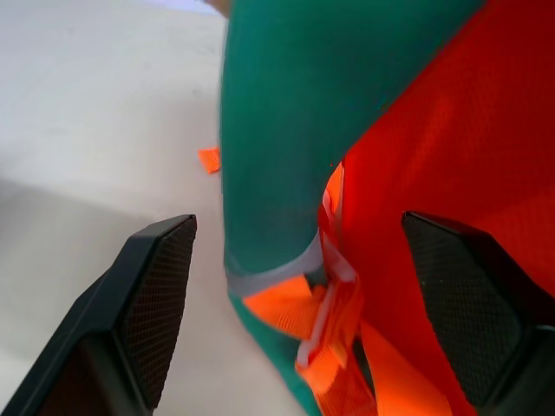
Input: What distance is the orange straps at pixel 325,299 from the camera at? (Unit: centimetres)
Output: 11.9
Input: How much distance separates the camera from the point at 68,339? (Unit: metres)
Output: 0.056
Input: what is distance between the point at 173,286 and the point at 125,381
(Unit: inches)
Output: 1.0
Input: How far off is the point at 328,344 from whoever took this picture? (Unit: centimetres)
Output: 11.4
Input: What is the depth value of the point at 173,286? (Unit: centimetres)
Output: 8.1
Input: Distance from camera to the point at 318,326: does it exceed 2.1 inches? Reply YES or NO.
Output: YES.
